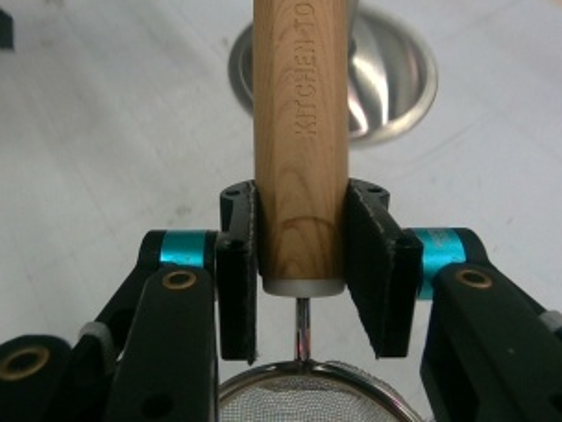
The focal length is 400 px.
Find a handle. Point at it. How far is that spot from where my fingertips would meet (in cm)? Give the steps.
Where the fingertips would meet: pixel (290, 223), depth ~ 11.2 cm
Handle: pixel (300, 110), depth ~ 8.7 cm
Forward = object depth - fingertip depth = 8.7 - 11.2 = -2.5 cm
Right of the fingertips ~ 0.0 cm
Down from the fingertips ~ -2.6 cm
Straight-line distance = sqrt(forward**2 + right**2 + down**2) = sqrt((-2.5)**2 + 0.0**2 + (-2.6)**2) = 3.6 cm
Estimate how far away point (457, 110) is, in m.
0.270
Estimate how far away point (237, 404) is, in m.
0.093
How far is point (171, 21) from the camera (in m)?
0.319
